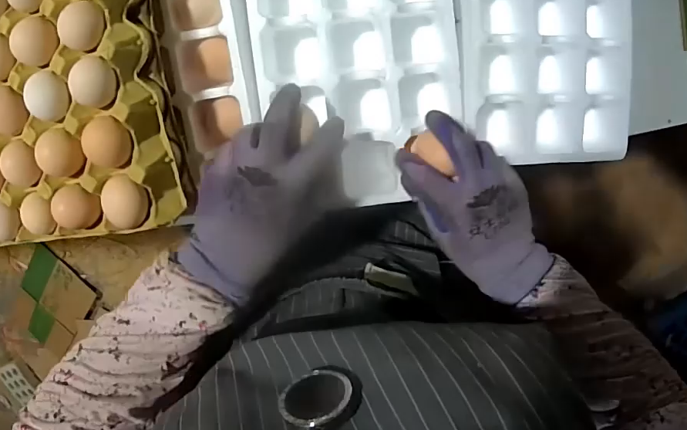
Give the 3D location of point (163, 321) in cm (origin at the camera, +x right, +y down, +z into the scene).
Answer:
(-12.4, 7.8, 31.2)

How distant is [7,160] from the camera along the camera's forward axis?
33.6cm

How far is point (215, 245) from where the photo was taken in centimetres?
33.2

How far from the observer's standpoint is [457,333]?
0.913 feet

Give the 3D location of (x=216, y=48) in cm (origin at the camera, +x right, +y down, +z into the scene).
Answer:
(-11.8, -15.1, 40.7)

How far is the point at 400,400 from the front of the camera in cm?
23.2

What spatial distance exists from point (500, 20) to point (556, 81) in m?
0.087

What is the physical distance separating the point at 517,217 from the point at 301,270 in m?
0.186

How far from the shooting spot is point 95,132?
1.071 feet

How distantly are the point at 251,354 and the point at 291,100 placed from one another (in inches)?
7.37

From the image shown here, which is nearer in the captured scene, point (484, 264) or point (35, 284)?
point (484, 264)

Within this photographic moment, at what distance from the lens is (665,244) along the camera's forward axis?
1370mm

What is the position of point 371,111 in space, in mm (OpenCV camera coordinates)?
(29, -106, 478)

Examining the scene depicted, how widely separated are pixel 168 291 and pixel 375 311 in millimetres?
165

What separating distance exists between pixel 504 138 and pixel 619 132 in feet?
0.424

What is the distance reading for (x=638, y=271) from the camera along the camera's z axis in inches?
55.60

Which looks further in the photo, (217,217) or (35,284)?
(35,284)

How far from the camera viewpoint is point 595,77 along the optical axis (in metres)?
0.459

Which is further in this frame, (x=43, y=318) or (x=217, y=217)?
(x=43, y=318)

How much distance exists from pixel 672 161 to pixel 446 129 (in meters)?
1.475

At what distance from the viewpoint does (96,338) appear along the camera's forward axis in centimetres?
30.5
